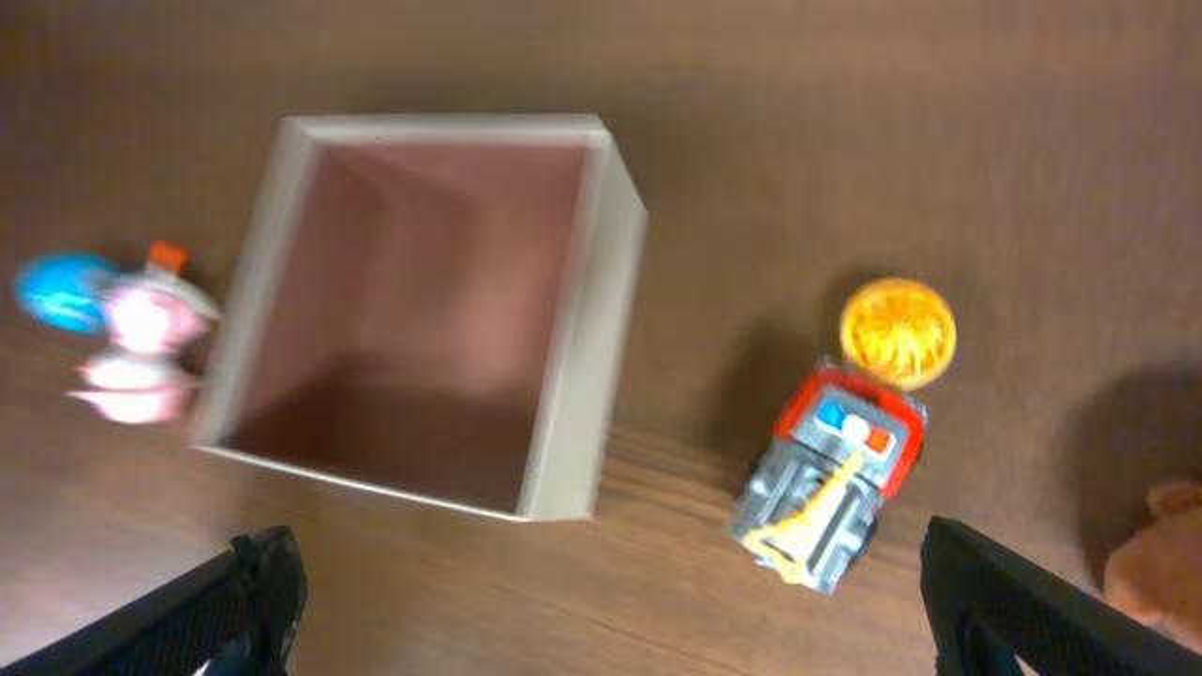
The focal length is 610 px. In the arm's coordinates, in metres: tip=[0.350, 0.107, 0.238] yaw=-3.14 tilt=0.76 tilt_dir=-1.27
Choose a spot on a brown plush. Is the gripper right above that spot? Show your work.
Brown plush: pixel (1154, 566)
Spot straight below the gripper: (720, 531)
Error right in the image ≈ 0.176 m
Error up in the image ≈ -0.011 m
Image right, in the arm's axes = (cos(yaw), sin(yaw)) = (cos(-3.14), sin(-3.14)) = (-1.000, -0.002)
Image up, in the arm's axes = (-sin(yaw), cos(yaw)) = (0.002, -1.000)
Move = error right × image right + error up × image up = 0.176 × (-1.000, -0.002) + (-0.011) × (0.002, -1.000) = (-0.176, 0.011) m
New position = tip + move = (0.350, 0.107) + (-0.176, 0.011) = (0.174, 0.118) m
Distance to move = √((-0.176)² + 0.011²) = 0.176 m
Lined up (within 0.02 m)? 0.176 ≥ 0.02, so no
